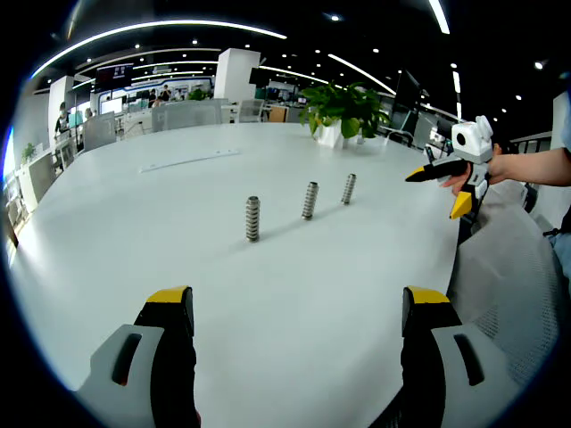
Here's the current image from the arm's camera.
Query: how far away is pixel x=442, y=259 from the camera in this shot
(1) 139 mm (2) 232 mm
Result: 2
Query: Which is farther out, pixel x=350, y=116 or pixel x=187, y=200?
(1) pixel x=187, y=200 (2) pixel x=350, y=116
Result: 2
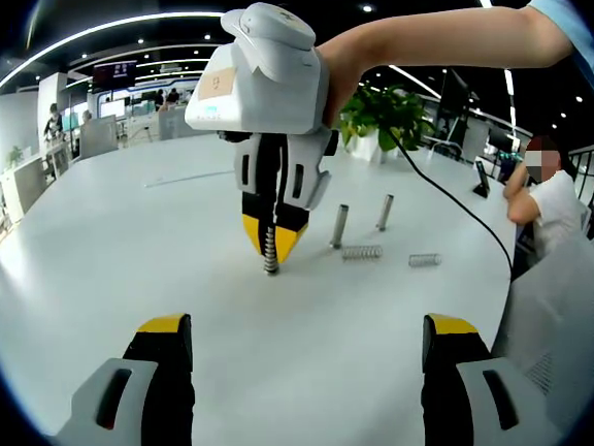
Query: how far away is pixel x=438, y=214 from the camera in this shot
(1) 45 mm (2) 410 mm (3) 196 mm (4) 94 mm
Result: 2
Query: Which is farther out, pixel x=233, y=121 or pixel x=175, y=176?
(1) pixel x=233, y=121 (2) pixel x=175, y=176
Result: 2
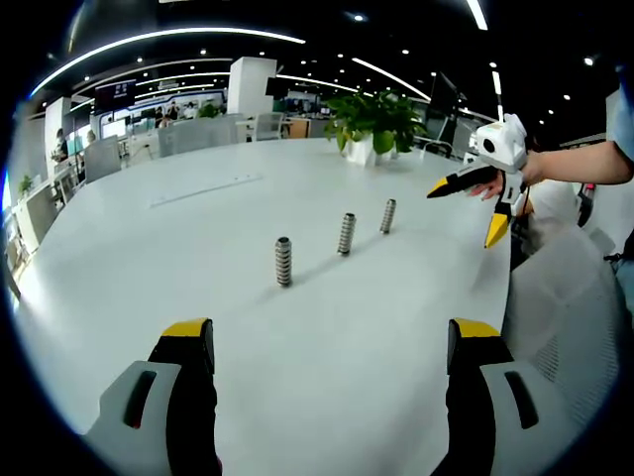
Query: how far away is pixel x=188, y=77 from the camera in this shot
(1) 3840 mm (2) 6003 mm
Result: 1
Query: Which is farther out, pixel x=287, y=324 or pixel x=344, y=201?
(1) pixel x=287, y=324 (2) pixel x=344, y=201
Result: 2
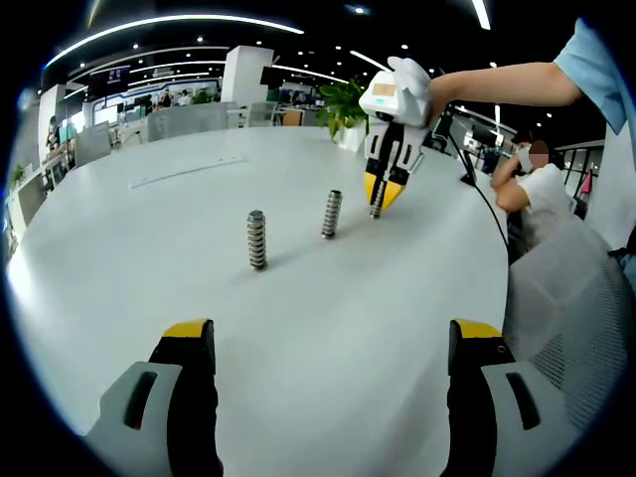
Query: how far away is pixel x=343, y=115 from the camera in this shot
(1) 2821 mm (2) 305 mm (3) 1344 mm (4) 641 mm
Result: 4
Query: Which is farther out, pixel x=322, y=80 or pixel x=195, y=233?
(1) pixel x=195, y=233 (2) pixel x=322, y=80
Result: 2
